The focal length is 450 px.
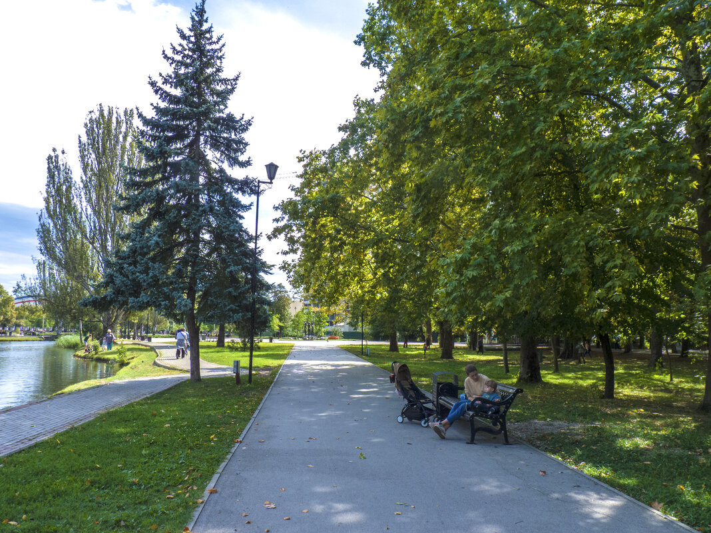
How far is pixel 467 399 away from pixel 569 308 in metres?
5.88

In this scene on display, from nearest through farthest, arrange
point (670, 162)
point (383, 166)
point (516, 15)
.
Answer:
point (670, 162)
point (516, 15)
point (383, 166)

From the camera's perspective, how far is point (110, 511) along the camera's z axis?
4484mm

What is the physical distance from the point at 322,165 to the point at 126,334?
2479 inches

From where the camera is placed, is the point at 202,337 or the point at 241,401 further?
the point at 202,337

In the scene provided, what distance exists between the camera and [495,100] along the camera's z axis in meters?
8.75

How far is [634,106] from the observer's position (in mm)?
8477

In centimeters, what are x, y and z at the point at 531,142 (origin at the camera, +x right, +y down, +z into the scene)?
(282, -199, 723)

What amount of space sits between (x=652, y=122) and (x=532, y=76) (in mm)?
1916

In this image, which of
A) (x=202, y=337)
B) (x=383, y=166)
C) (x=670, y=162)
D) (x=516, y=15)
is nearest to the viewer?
(x=670, y=162)

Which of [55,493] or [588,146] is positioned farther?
[588,146]

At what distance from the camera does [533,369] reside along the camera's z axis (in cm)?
1655

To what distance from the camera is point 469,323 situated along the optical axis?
17.4 metres

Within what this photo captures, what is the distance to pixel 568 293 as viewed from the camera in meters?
9.95

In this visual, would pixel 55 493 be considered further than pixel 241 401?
No

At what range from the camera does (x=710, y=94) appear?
582 centimetres

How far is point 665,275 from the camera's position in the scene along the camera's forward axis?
35.5 feet

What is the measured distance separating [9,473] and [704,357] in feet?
111

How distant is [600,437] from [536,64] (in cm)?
661

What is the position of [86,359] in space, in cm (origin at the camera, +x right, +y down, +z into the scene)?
(-1720, 595, 2878)

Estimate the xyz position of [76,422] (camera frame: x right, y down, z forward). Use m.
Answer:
(-5.42, 3.03, 8.77)

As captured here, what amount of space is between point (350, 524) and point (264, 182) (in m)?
12.8

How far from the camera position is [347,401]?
11523mm
